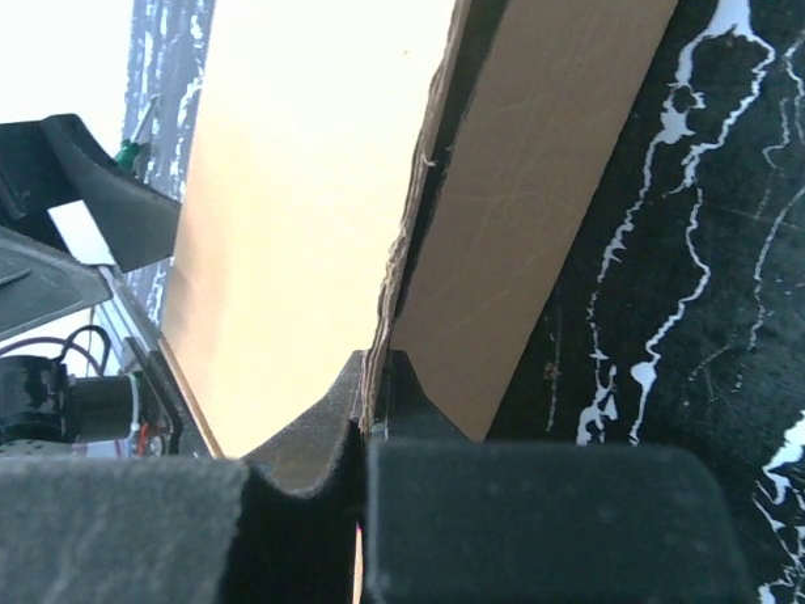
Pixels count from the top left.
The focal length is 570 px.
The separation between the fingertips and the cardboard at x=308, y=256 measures 6cm.
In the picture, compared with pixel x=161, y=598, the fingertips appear higher.
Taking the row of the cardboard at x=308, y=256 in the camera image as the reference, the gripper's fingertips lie below it.
